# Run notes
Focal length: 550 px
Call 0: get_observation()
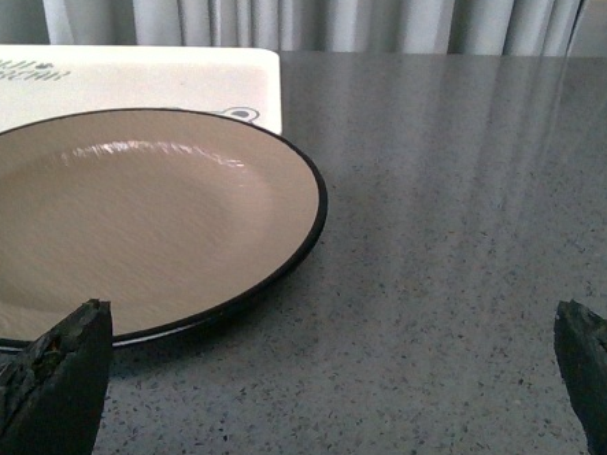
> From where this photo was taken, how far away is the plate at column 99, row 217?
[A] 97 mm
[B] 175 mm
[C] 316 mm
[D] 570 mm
C
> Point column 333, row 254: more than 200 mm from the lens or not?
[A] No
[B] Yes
B
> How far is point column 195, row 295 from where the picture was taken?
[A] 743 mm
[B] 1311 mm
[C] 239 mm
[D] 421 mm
C
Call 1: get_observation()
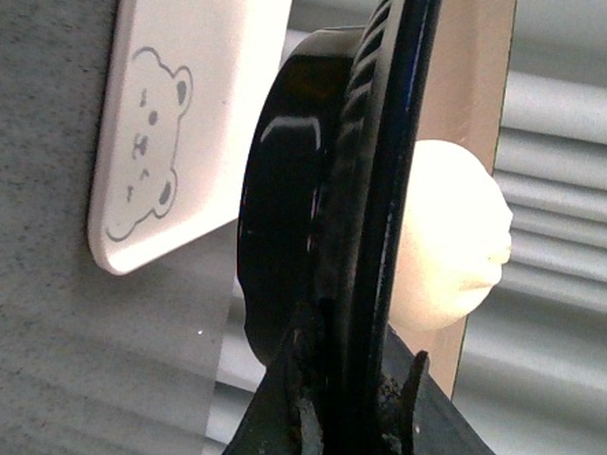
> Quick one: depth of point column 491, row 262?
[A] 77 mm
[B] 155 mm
B
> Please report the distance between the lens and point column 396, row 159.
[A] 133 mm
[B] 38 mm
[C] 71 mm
C
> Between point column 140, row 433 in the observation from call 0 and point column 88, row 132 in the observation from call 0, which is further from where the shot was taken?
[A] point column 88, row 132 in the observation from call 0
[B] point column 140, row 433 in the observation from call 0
A
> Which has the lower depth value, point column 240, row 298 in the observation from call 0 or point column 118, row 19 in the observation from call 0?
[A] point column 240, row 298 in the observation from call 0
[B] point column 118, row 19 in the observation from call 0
A
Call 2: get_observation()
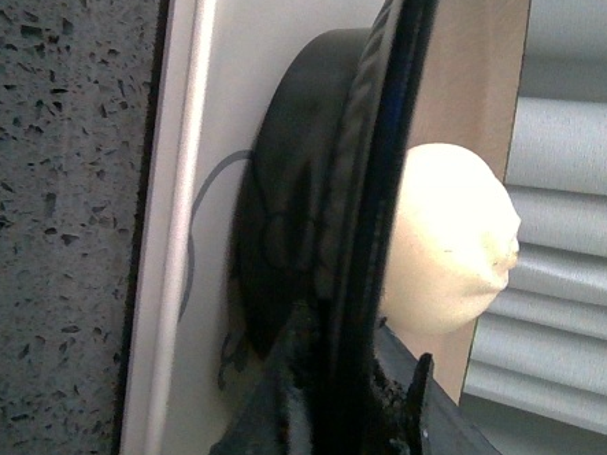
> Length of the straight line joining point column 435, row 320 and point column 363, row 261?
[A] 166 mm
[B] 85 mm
B
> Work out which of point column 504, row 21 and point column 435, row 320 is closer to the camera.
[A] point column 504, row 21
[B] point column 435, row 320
B
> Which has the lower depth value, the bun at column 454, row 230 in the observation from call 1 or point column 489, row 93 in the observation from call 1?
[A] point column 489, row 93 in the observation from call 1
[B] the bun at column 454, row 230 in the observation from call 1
B
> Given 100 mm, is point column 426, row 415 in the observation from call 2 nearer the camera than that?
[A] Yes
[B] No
A
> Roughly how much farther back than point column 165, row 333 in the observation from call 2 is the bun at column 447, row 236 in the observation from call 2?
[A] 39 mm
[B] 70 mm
A
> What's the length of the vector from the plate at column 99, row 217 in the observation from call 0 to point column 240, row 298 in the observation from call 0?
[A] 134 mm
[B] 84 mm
A
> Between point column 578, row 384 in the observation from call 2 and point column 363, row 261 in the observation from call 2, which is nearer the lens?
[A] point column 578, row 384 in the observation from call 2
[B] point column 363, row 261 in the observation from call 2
B
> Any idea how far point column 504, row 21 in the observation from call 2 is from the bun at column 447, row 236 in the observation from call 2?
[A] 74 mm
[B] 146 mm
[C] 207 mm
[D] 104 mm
D
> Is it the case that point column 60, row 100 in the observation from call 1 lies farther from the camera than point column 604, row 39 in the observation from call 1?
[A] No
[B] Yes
A
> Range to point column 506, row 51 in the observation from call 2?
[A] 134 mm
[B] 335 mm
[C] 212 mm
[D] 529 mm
C
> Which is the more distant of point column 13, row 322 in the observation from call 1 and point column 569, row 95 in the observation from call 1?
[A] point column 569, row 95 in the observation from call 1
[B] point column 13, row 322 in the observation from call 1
A
